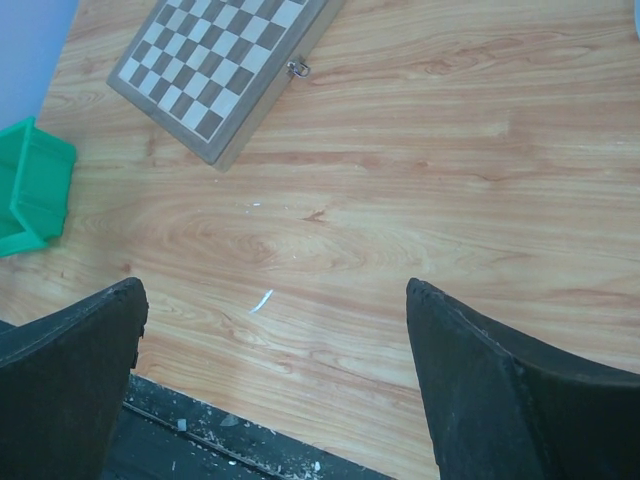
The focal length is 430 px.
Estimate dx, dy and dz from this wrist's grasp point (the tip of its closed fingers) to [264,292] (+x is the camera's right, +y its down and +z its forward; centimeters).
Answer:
(-3.8, 3.5, 27.8)

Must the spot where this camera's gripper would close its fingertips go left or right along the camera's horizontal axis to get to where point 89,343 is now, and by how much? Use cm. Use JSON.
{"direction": "left", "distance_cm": 4.1}

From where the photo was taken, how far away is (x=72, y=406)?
9.6 centimetres

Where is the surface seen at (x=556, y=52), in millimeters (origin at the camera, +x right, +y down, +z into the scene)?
(196, -156, 368)

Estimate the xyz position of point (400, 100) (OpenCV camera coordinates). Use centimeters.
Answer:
(7.7, -13.4, 41.9)

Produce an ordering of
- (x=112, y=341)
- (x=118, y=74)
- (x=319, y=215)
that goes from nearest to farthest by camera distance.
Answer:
(x=112, y=341) < (x=319, y=215) < (x=118, y=74)

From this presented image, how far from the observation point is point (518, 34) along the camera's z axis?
385 millimetres

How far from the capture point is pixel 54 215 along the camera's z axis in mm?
575

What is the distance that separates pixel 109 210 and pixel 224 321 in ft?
0.850

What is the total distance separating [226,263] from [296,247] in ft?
0.279

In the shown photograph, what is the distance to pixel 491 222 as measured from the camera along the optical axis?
354 millimetres

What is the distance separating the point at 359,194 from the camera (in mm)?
411

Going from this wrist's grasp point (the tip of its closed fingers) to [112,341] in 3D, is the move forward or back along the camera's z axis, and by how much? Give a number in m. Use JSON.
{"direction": "back", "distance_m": 0.030}

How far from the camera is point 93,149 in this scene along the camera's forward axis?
0.619 meters

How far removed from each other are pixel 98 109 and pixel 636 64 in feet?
2.170

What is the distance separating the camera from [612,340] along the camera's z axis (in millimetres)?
302

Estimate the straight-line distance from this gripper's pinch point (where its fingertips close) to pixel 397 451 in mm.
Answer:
252

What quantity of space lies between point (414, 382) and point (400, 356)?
0.073ft

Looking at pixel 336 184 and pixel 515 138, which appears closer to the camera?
pixel 515 138

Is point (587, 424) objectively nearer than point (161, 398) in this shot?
Yes

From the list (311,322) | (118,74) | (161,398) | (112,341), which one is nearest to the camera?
(112,341)

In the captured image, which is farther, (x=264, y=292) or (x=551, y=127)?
(x=264, y=292)

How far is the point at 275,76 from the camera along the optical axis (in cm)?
46.7

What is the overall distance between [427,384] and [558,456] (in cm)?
5.9

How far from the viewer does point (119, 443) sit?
450mm

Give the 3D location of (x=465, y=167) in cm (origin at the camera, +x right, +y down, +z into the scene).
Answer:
(12.3, -6.2, 37.5)

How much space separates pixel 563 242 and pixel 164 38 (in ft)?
1.767
